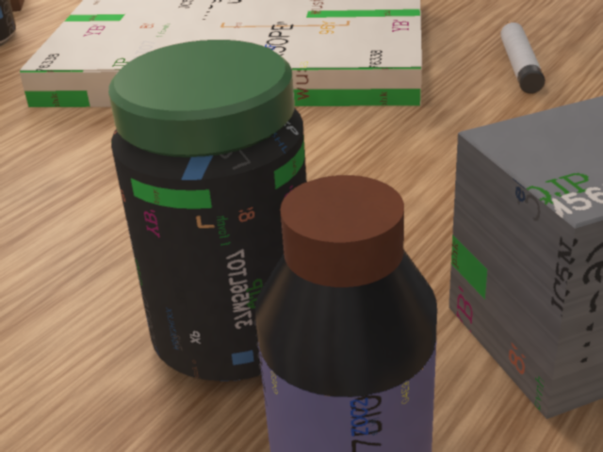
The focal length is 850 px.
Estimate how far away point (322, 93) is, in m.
0.472
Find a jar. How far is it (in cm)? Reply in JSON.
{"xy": [205, 193], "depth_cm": 25.0}
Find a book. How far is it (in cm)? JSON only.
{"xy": [304, 32], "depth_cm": 50.8}
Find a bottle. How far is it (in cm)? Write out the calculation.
Pixel: (347, 325)
Endpoints: (255, 313), (436, 313)
Apparent size = 436 - 255 = 181 px
True size ≈ 4.6 cm
Depth = focal length * true size / apparent size = 850 * 4.6 / 181 = 21.6 cm
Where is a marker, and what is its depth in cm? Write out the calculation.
Pixel: (522, 58)
Endpoints: (511, 61), (532, 52)
Apparent size = sqrt((532 - 511)^2 + (61 - 52)^2) = 23 px
True size ≈ 1.3 cm
Depth = focal length * true size / apparent size = 850 * 1.3 / 23 = 48.0 cm
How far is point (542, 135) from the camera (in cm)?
27.8
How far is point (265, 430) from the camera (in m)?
0.281
